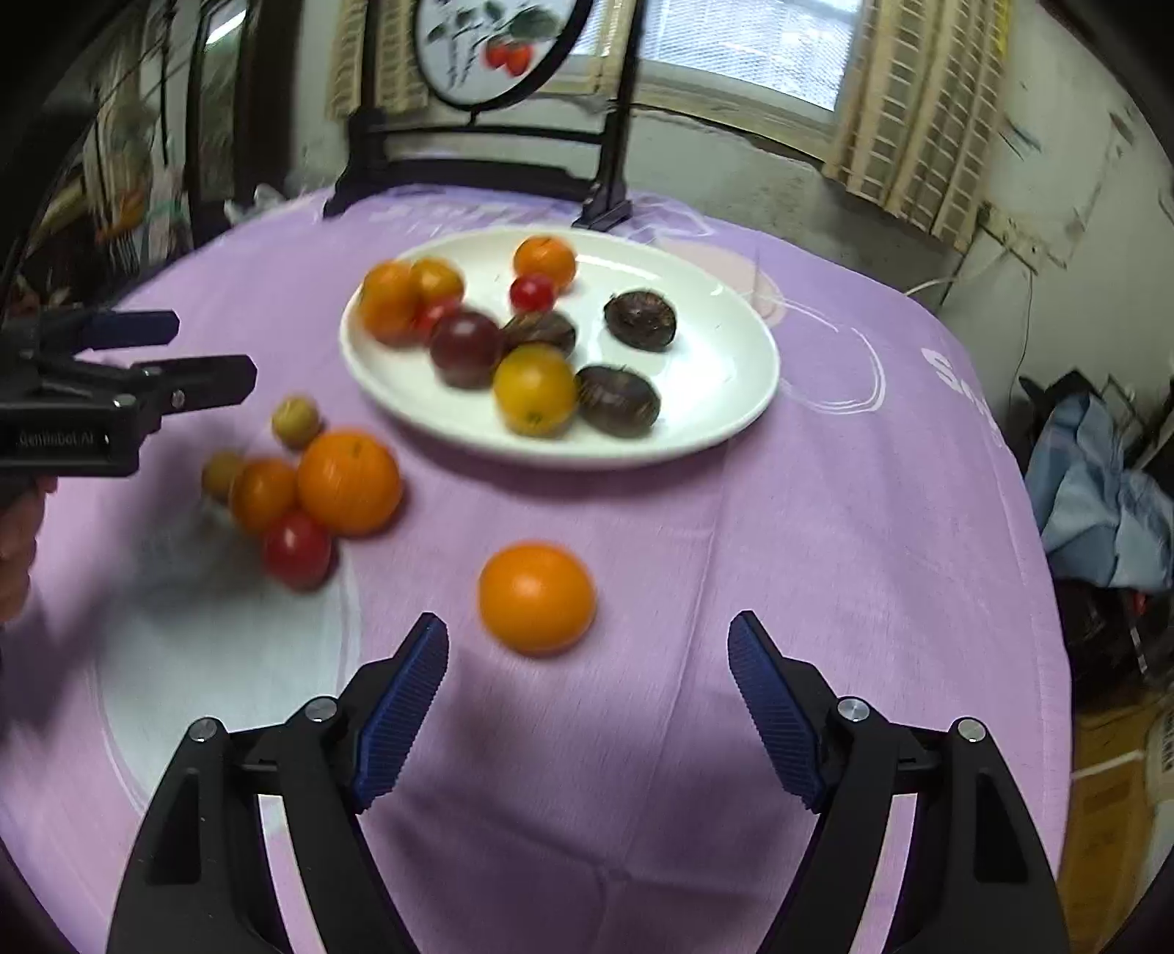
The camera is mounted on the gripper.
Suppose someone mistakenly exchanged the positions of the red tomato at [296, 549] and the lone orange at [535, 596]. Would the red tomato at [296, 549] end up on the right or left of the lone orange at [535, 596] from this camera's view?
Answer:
Right
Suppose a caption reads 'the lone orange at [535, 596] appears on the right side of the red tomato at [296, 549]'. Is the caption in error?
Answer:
No
